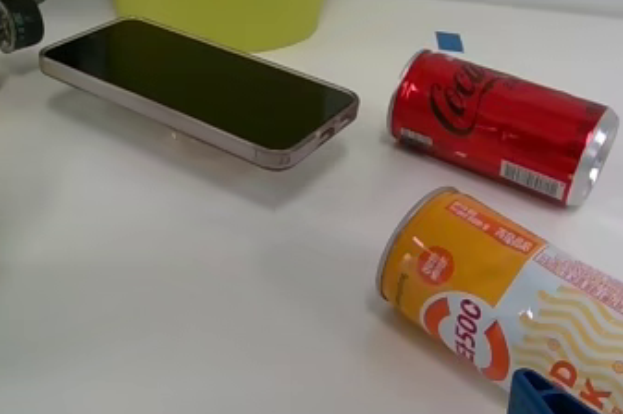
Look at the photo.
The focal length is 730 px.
the red can grip opening: 5 centimeters.
the red can span: 11 centimeters.
